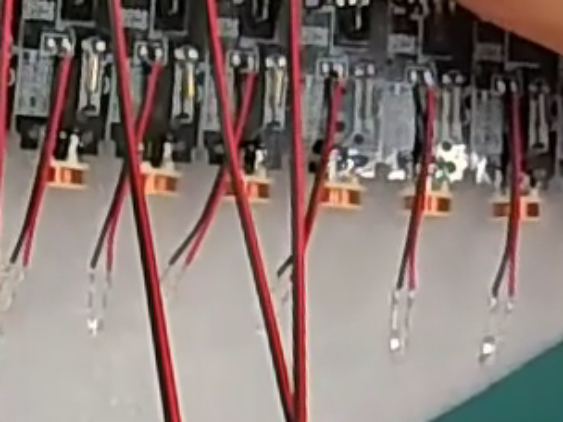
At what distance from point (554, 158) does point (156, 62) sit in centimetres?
7.2

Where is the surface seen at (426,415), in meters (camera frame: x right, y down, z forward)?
(0.025, 0.036, 0.205)

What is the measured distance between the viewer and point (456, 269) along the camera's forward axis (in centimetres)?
20.5

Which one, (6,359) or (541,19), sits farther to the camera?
(6,359)

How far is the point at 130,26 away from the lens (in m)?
0.19

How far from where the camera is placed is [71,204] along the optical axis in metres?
0.19

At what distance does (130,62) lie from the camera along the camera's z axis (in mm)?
190

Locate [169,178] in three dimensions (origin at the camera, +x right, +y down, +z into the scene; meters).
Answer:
(-0.019, -0.005, 0.189)

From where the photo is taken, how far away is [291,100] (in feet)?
0.64

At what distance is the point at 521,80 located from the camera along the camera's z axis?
0.665 ft

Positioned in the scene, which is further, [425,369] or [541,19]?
[425,369]

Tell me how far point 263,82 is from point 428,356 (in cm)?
5.7

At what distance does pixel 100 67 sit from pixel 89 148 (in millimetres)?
14

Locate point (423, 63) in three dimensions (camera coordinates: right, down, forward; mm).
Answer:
(25, -26, 200)

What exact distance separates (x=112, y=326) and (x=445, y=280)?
0.195 ft

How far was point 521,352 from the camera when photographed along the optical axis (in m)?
0.21

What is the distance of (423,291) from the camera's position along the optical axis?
0.674 feet

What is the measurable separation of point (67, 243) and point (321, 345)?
0.05 metres

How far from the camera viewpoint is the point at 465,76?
0.661ft

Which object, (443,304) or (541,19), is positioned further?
(443,304)

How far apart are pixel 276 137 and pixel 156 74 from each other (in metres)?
0.02
